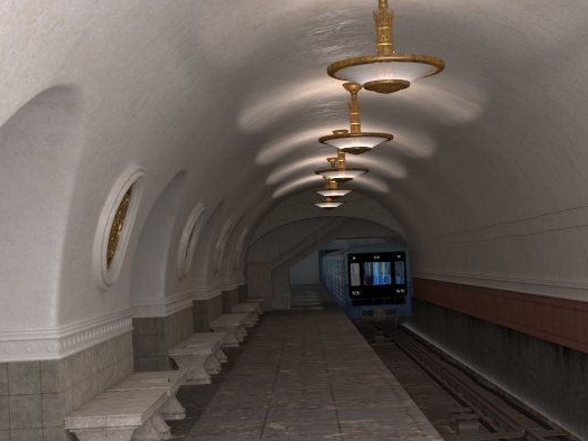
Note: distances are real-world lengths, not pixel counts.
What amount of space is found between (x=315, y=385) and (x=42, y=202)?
628cm

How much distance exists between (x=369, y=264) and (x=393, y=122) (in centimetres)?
1611

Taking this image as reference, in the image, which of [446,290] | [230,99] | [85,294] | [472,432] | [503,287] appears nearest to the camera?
[85,294]

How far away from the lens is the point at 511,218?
16.2 meters

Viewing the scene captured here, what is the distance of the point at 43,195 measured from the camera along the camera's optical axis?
7712 mm

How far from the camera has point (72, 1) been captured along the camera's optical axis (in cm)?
552

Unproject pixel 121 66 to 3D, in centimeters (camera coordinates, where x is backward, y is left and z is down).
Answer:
(-715, 121, -109)

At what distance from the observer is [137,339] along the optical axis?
13.9 m

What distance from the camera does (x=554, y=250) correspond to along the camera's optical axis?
13951 millimetres

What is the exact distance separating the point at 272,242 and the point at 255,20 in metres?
24.8

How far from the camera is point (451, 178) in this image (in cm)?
1881

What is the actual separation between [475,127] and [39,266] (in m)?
7.78

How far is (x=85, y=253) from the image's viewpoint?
873cm

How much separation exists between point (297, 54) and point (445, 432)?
24.1ft

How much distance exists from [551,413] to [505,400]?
7.40 ft

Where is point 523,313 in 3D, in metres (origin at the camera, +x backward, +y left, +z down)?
(-16.40, -3.85, 1.57)

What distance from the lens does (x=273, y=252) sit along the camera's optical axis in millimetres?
33351

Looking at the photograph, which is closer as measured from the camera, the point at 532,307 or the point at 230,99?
the point at 230,99

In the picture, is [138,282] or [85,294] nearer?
[85,294]

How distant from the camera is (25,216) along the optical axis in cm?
779

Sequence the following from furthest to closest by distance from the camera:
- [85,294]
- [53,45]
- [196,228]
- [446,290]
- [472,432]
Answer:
1. [446,290]
2. [196,228]
3. [472,432]
4. [85,294]
5. [53,45]

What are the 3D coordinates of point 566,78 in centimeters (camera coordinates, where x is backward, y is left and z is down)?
(-965, -268, -140)
